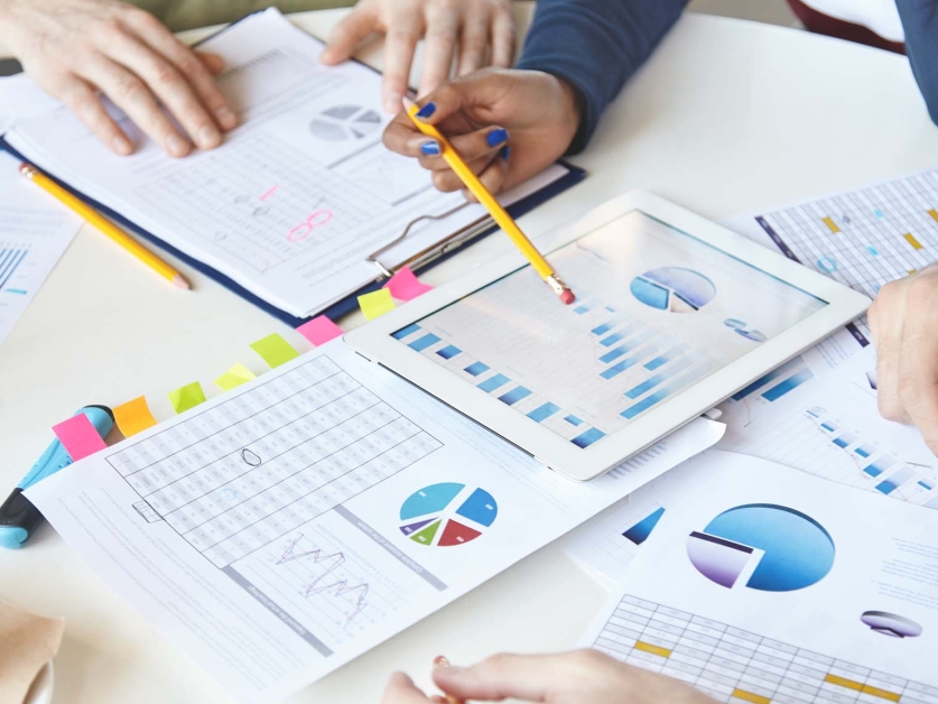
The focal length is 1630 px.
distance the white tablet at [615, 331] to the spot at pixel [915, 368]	147 millimetres
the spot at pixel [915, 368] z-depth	763 millimetres
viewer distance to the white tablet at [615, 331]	811 millimetres
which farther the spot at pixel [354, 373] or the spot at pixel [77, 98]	The spot at pixel [77, 98]
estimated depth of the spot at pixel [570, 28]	1023 millimetres
